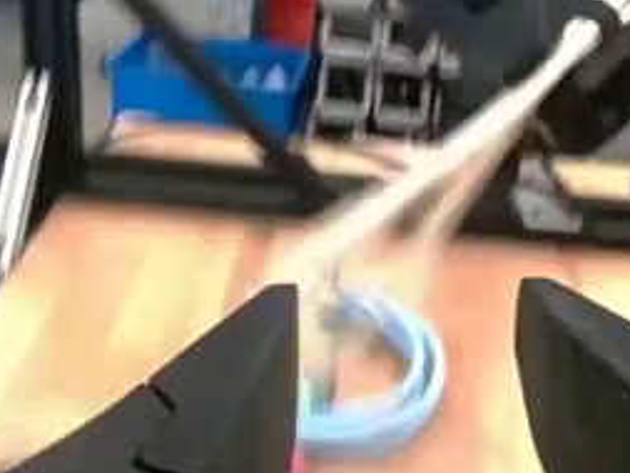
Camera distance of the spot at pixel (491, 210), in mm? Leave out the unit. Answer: 696
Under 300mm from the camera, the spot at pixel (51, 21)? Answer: No
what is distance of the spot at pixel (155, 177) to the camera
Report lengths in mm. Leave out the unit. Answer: 705
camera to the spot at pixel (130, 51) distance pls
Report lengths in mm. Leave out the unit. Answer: 2458
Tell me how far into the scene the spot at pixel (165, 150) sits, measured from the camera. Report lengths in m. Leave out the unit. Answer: 0.757
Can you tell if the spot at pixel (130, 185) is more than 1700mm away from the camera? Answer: No
